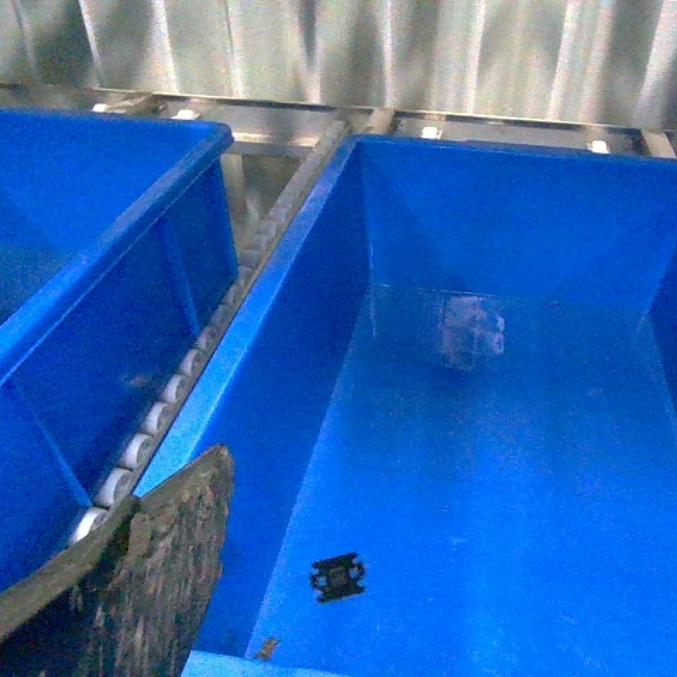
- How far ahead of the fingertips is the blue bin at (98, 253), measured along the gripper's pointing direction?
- Close to 27.9 centimetres.
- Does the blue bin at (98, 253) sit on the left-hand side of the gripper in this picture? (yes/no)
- yes
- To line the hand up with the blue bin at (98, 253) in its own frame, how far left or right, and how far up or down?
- It's 21.8 centimetres left and 6.4 centimetres down in the gripper's frame.
